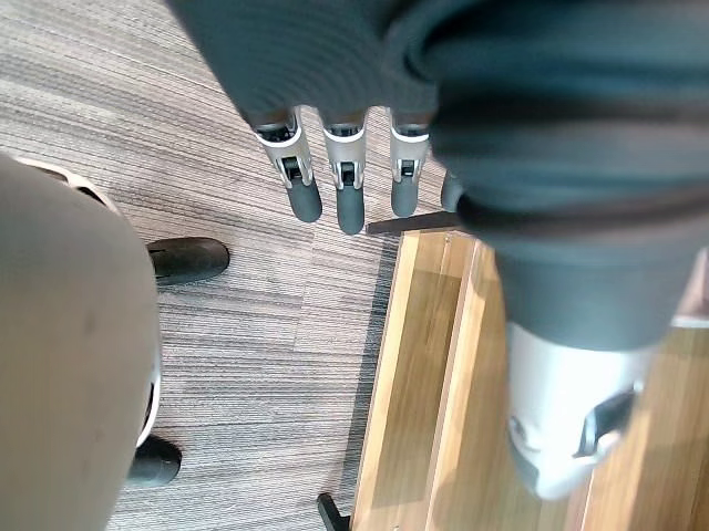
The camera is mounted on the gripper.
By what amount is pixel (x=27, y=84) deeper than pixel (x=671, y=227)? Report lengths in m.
0.356 meters
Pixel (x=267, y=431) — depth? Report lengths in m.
0.568 meters
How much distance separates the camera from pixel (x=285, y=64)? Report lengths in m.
0.070 meters
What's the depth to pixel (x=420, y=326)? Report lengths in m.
0.564 meters
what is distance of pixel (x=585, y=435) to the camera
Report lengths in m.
0.073 meters
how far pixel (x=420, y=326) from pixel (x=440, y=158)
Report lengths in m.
0.519 meters
